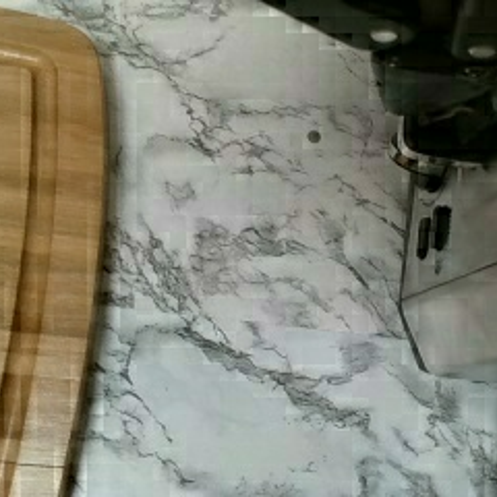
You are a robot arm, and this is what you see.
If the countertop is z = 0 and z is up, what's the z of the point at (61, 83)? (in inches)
0.8 inches
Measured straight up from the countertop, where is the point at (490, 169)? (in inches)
3.7 inches
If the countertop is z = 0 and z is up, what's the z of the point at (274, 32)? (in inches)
0.0 inches
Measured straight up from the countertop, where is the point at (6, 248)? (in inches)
0.7 inches
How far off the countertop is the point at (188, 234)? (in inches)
0.0 inches
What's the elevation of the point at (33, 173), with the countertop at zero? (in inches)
0.7 inches
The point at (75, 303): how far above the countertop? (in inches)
0.7 inches
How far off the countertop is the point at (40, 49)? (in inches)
0.8 inches
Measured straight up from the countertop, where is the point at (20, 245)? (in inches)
0.7 inches
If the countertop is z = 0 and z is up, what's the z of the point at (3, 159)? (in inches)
0.7 inches
